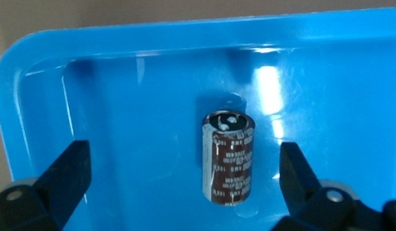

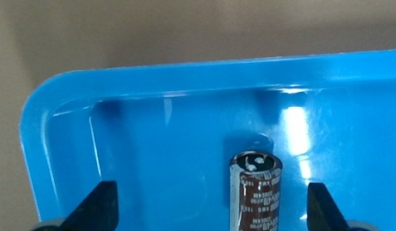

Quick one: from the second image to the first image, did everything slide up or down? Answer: up
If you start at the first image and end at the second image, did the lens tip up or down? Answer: up
